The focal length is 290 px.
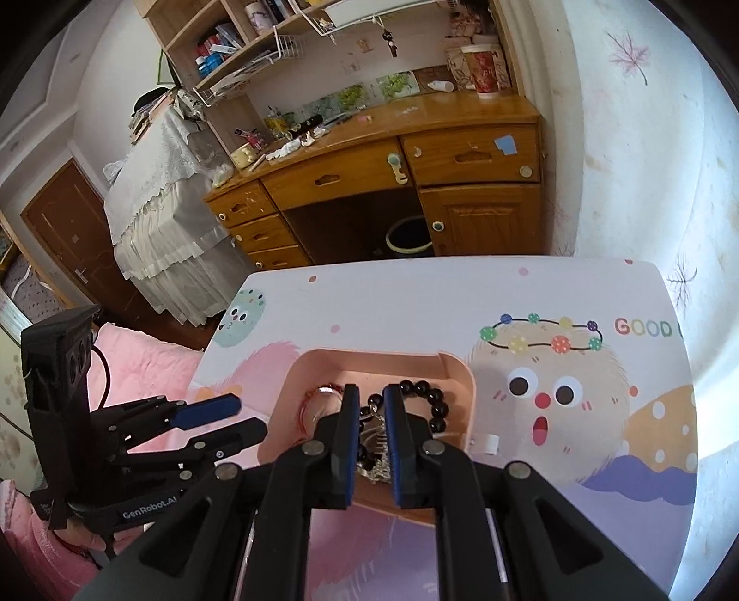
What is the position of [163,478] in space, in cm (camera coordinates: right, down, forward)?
(-10.5, 8.1, 9.7)

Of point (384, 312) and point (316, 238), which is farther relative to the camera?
point (316, 238)

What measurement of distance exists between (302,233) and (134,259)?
4.490 ft

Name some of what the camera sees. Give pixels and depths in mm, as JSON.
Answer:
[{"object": "pink bed cover", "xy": [139, 365], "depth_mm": 749}, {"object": "tray", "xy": [455, 365], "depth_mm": 218}]

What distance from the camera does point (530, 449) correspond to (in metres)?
0.187

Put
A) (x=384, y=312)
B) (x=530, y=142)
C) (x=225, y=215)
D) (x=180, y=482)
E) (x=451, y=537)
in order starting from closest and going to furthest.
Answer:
(x=451, y=537) → (x=180, y=482) → (x=384, y=312) → (x=530, y=142) → (x=225, y=215)

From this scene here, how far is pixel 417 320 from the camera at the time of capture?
1.004 ft

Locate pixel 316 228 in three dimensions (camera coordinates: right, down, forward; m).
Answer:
(-0.219, -0.360, 1.076)

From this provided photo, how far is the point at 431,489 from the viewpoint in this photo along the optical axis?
6.3cm

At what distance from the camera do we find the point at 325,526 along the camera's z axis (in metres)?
0.204

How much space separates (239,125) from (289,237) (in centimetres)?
66.4

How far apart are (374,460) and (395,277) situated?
0.752 feet

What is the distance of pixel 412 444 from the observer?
0.254 ft

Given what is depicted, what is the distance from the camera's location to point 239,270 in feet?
4.095

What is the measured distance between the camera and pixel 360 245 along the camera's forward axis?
4.380 feet

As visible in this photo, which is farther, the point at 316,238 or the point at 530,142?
the point at 316,238

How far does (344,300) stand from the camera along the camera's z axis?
0.367 m

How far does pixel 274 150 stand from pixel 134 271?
1.511m
